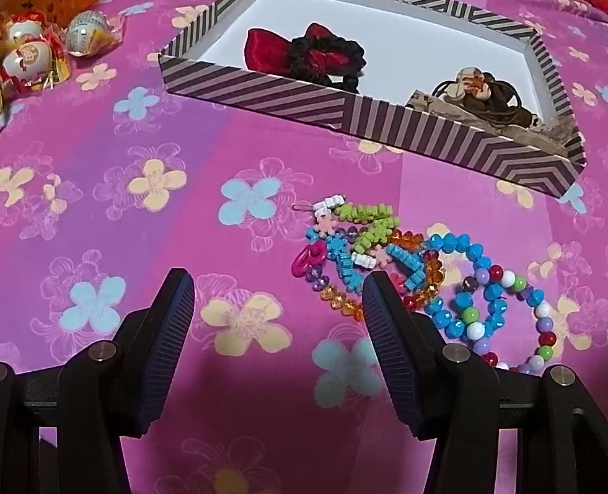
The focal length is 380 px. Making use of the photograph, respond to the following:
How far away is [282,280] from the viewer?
7.93 inches

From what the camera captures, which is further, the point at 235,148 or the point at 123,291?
the point at 235,148

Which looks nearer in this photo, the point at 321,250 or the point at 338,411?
the point at 338,411

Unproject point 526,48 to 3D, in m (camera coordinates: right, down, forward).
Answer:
(0.260, -0.211, 0.337)

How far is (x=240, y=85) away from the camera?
0.806 feet

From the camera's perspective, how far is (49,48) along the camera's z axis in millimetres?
264

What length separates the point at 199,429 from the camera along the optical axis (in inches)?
6.26

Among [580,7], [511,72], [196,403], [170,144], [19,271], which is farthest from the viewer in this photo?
[580,7]

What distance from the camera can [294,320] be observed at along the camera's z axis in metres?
0.19

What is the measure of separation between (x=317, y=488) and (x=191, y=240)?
147 mm

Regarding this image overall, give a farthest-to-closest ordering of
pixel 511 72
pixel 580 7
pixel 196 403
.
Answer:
pixel 580 7 → pixel 511 72 → pixel 196 403

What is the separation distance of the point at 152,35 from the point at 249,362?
1.083 feet

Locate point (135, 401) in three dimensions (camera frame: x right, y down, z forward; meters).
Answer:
(-0.035, 0.034, 0.071)

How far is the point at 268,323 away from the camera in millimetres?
189

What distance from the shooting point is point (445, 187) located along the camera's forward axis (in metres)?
0.24

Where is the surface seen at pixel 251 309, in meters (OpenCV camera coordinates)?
(-0.026, 0.032, 0.192)

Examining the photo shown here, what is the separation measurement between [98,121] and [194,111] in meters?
0.08

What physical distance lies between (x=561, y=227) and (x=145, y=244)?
27.7cm

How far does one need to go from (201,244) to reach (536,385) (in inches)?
7.04

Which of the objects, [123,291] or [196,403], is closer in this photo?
[196,403]

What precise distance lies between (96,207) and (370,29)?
30.7 centimetres

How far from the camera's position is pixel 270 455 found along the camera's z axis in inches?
6.14

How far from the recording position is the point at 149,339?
3.45 inches
